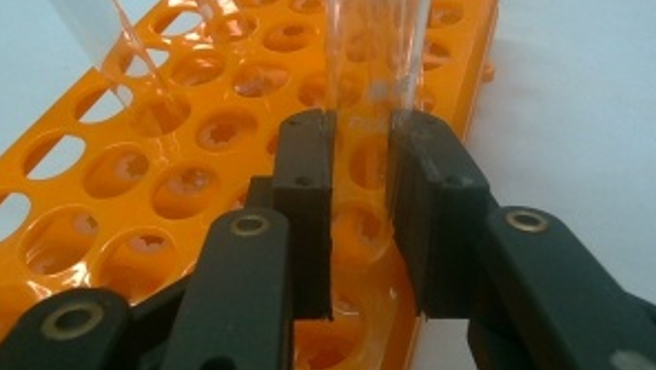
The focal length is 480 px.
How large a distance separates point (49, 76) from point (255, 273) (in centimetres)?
23.6

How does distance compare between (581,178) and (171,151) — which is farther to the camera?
(581,178)

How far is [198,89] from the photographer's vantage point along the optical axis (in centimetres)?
14.8

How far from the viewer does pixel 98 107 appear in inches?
6.11

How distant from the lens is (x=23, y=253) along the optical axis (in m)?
0.117

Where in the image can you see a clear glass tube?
[380, 25]

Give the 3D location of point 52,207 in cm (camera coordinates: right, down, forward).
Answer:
(-7.2, 0.6, 12.5)

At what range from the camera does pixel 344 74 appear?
7.6 cm

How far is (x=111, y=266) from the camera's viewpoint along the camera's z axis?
114mm

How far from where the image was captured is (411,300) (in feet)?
0.292

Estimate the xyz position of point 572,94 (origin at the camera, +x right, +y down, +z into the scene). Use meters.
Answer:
(0.103, -0.038, 0.200)

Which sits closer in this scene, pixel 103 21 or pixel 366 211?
pixel 366 211

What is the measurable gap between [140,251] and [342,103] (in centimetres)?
6.6

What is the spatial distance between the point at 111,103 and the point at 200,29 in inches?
1.63

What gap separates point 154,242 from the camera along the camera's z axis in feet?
0.380

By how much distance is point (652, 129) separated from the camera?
0.184m

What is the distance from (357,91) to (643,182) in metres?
0.143

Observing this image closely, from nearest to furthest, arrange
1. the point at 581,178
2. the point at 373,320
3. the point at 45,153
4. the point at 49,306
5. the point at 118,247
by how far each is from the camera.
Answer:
1. the point at 49,306
2. the point at 373,320
3. the point at 118,247
4. the point at 45,153
5. the point at 581,178
